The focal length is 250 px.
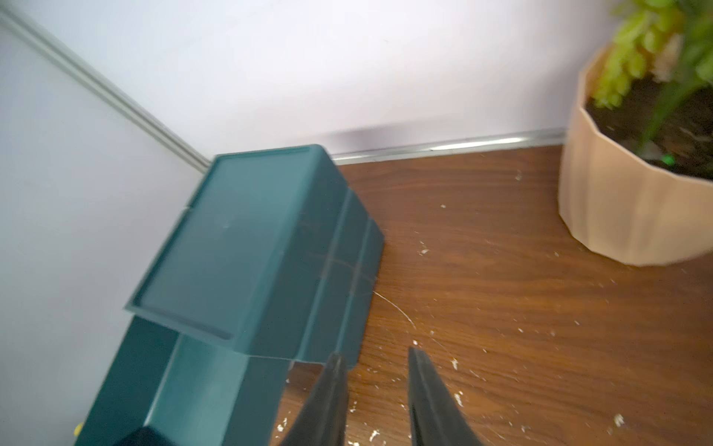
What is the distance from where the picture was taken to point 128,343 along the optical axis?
283 mm

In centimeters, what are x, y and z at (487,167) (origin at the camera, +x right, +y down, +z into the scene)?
(23.1, -9.7, 46.6)

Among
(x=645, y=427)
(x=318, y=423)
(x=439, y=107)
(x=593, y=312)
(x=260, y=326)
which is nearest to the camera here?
(x=318, y=423)

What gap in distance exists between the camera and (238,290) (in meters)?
0.237

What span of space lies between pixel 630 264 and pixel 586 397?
0.163 m

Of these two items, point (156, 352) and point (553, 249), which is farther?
point (553, 249)

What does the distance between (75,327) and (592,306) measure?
0.936 m

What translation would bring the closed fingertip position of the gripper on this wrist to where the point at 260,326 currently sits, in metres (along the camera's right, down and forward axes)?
(-0.090, 0.032, 0.121)

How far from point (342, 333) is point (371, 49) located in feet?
1.227

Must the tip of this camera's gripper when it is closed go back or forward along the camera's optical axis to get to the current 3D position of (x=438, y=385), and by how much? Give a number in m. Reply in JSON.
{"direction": "back", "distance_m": 0.022}

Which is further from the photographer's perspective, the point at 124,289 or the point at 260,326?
the point at 124,289

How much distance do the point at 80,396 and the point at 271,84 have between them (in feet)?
2.433

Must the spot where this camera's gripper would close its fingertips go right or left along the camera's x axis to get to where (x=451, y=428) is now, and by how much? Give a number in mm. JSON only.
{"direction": "right", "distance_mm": 20}

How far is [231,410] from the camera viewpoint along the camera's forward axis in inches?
7.87

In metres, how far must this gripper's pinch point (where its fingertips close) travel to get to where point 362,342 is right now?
0.321

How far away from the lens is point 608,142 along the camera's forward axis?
0.211 metres

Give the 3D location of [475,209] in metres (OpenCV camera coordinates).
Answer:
(0.195, -0.023, 0.435)

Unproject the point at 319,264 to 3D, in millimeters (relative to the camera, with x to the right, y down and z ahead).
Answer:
(-50, 44, 286)

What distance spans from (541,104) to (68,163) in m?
0.892

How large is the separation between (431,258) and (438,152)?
8.03 inches

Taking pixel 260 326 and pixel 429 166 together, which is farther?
pixel 429 166

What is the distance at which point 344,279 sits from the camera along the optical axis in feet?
1.093

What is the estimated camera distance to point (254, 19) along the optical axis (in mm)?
363

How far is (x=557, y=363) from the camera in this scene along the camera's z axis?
0.299 m

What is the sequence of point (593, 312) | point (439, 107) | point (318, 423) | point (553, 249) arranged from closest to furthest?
1. point (318, 423)
2. point (593, 312)
3. point (553, 249)
4. point (439, 107)

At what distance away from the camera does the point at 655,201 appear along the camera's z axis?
0.710 feet

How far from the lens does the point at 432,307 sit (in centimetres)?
38.1
